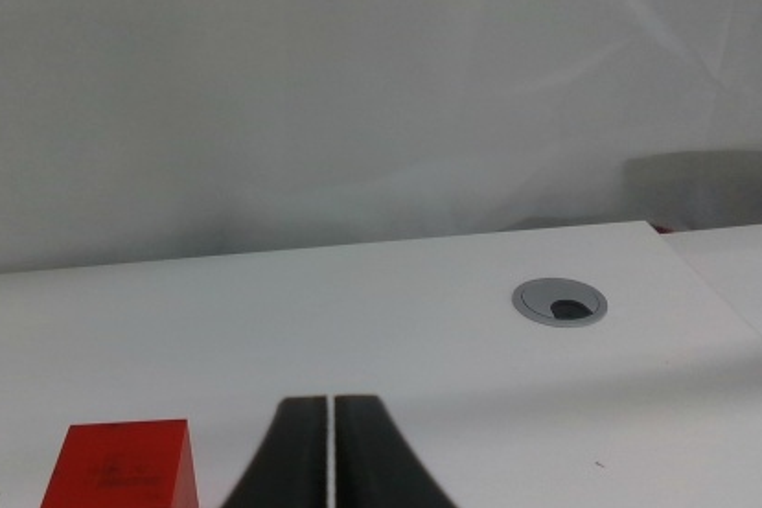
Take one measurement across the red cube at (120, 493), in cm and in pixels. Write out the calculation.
Real size ≈ 6.2 cm
Opposite edges: (45, 493), (196, 493)
Size in the image = 196 − 45 = 151 px
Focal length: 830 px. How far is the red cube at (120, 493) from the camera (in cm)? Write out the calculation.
Depth = focal length × real size / size in the image = 830 × 6.2 / 151 = 34.1 cm
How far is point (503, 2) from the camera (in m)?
0.581
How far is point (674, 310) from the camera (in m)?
0.520
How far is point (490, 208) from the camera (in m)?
0.658
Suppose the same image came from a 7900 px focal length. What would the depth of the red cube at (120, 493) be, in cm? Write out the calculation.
Depth = focal length × real size / size in the image = 7900 × 6.2 / 151 = 324.4 cm
